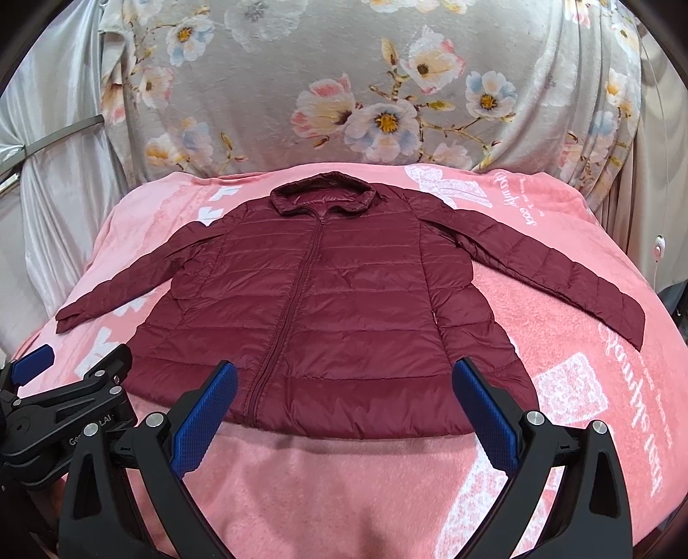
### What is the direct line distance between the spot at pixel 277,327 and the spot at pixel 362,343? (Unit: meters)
That's roughly 0.103 m.

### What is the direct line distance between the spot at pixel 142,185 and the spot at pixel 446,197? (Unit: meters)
That's roughly 0.990 m.

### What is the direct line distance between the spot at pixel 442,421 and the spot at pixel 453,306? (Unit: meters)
That's roughly 0.157 m.

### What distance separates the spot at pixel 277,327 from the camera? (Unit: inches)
Its depth is about 12.1 in.

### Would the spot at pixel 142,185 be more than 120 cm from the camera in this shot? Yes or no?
no

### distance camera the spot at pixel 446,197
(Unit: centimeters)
The spot at pixel 446,197 sits about 58.2 cm away.

